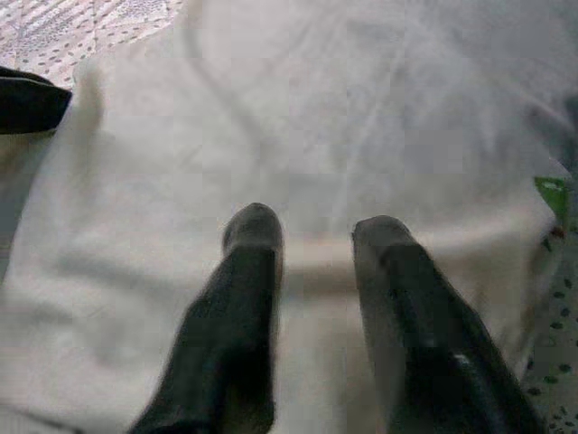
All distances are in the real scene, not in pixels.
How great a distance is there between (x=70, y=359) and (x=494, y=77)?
9.31 inches

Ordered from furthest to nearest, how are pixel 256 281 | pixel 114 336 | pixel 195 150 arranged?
pixel 195 150 → pixel 114 336 → pixel 256 281

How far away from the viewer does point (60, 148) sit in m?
0.19

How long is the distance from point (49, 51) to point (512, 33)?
0.51 m

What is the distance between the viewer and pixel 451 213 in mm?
156

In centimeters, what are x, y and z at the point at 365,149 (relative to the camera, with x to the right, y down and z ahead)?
(3.3, -2.8, 16.5)

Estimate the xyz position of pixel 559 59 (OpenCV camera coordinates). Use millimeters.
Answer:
(156, -90, 214)

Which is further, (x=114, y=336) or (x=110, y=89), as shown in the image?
(x=110, y=89)

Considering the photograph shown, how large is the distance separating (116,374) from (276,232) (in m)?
0.09

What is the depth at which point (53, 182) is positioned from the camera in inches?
7.16

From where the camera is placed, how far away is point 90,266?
6.05 inches

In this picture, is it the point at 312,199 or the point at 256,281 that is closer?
the point at 256,281

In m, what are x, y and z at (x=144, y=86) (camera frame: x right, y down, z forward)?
(-0.082, -0.070, 0.203)

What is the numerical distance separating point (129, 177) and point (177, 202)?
0.099ft

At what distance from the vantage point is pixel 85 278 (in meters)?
0.15

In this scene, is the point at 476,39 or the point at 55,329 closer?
the point at 55,329

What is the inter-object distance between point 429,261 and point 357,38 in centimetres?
16.1

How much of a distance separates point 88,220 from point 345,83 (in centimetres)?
13.7

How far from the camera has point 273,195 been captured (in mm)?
158

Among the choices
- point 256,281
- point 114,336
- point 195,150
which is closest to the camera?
point 256,281

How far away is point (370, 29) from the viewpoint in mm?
199

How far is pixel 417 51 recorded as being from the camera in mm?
190

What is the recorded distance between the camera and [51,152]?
0.638ft
